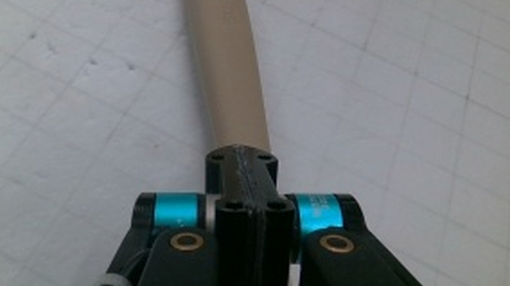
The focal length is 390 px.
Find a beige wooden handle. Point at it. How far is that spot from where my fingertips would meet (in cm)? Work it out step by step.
Where the fingertips would meet: pixel (232, 187), depth ≈ 11.4 cm
Beige wooden handle: pixel (219, 17), depth ≈ 13.6 cm
Ahead = object depth - fingertip depth = 13.6 - 11.4 = 2.2 cm
Right of the fingertips ≈ -0.3 cm
Down from the fingertips ≈ -5.8 cm
Total distance = √(ahead² + right² + down²) = √(2.2² + (-0.3)² + (-5.8)²) = 6.2 cm
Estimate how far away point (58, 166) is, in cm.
12.8
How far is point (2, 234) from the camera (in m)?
0.12
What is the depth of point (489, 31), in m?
0.18
